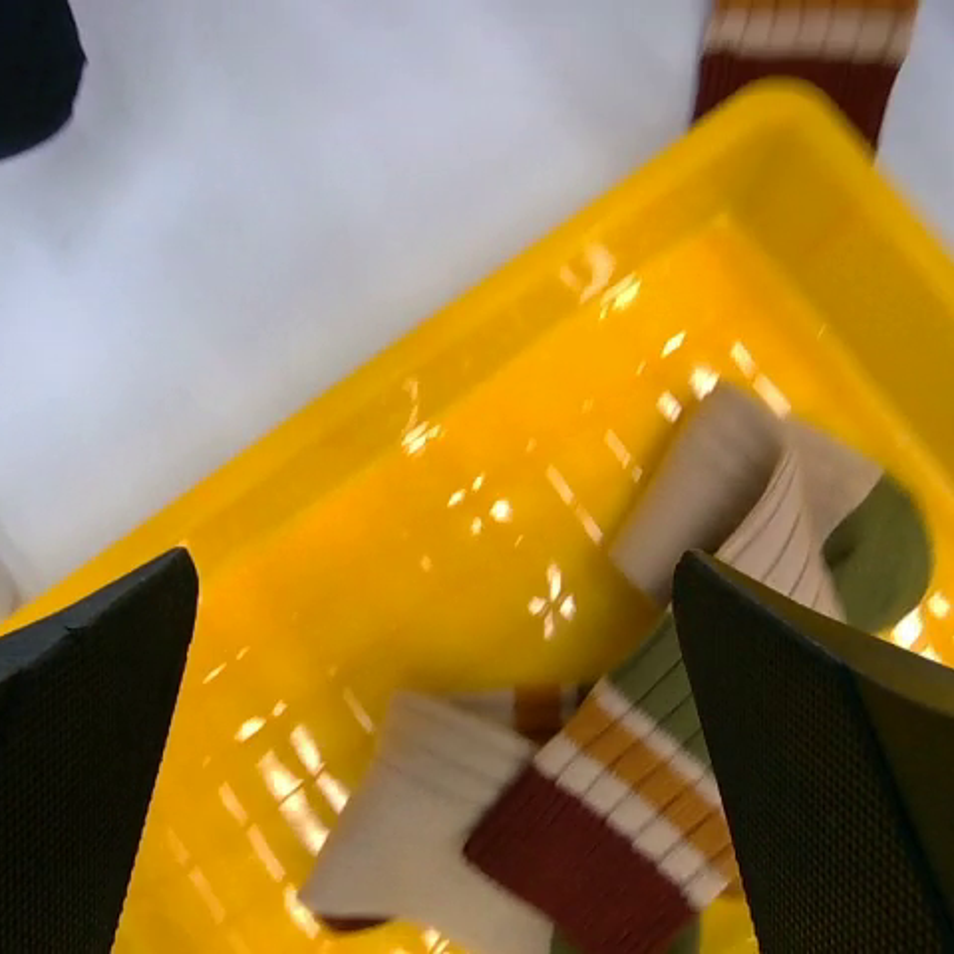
**To bring the striped sock located at (839, 44) within the gripper's grasp, should the gripper travel toward the camera image's left side?**
No.

**Which half of the picture would contain the striped sock located at (839, 44), right or left, after a flip that keeps the top and bottom edges where they are?**
Left.

